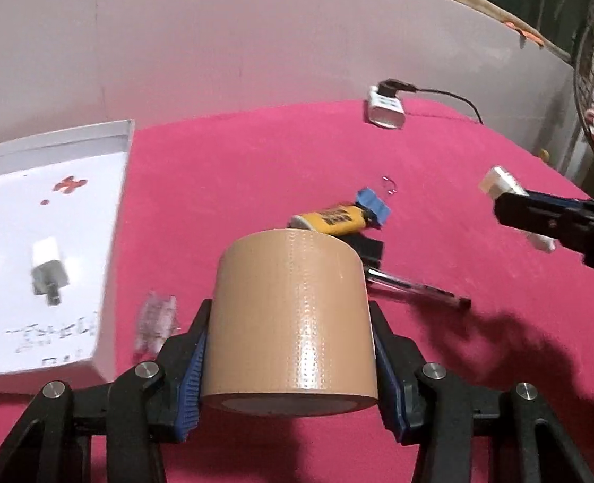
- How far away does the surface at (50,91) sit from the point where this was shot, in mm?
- 292 millimeters.
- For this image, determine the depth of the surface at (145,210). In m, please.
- 0.270 meters.
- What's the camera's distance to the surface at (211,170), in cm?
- 32.6 centimeters.
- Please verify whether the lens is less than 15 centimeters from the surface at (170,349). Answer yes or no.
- Yes.
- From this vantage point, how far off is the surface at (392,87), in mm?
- 483 millimeters.
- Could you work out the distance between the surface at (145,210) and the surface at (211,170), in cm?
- 8.7 centimeters.
